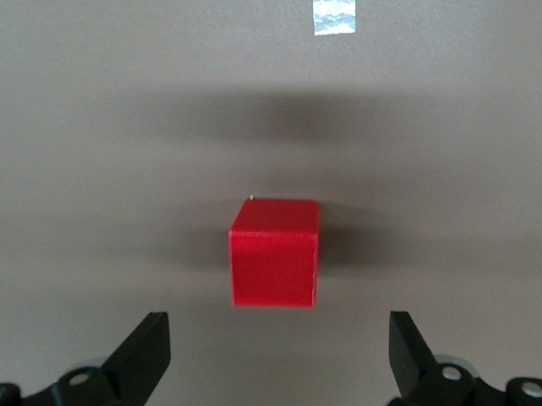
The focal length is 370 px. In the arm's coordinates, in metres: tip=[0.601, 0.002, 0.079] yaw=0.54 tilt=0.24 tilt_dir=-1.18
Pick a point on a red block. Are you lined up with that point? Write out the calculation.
Red block: pixel (272, 252)
Where the gripper would land: (287, 267)
Offset right in the image ≈ -0.007 m
Offset up in the image ≈ 0.009 m
Image right, in the arm's axes = (cos(yaw), sin(yaw)) = (cos(0.54), sin(0.54)) = (0.858, 0.514)
Image up, in the arm's axes = (-sin(yaw), cos(yaw)) = (-0.514, 0.858)
Move = offset right × image right + offset up × image up = -0.007 × (0.858, 0.514) + 0.009 × (-0.514, 0.858) = (-0.011, 0.004) m
Target = tip + move = (0.601, 0.002) + (-0.011, 0.004) = (0.590, 0.006) m
Distance to move = √((-0.011)² + 0.004²) = 0.012 m
Lined up (within 0.02 m)? 0.012 < 0.02, so yes
